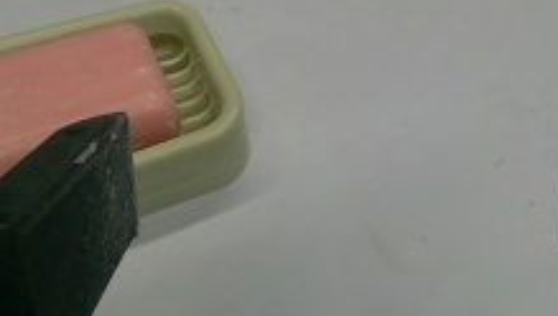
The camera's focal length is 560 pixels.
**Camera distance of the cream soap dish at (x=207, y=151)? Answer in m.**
That's 0.211 meters.

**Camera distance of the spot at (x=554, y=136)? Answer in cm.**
Approximately 25.2 centimeters.

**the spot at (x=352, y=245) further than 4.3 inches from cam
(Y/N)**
Y

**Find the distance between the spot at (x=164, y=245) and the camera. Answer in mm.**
It's 218 millimeters away.

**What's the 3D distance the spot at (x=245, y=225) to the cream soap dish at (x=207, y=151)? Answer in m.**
That's roughly 0.034 meters.

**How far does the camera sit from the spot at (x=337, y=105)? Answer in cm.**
I'd estimate 25.8 centimeters.

